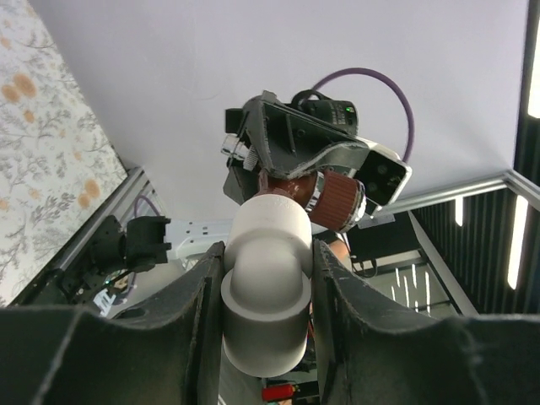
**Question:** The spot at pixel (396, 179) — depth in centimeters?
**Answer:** approximately 29.3 cm

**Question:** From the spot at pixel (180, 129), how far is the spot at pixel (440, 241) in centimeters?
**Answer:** approximately 488.9 cm

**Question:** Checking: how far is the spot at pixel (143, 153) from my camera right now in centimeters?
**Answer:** approximately 82.8 cm

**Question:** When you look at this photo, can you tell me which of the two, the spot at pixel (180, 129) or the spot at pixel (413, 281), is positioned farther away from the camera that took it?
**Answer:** the spot at pixel (413, 281)

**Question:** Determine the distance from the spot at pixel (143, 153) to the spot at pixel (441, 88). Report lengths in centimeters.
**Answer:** approximately 72.7 cm

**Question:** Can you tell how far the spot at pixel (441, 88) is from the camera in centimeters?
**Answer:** approximately 74.6 cm

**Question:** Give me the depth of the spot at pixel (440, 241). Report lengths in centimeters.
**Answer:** approximately 483.4 cm

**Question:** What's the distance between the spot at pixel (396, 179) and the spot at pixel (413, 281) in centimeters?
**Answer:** approximately 519.7 cm

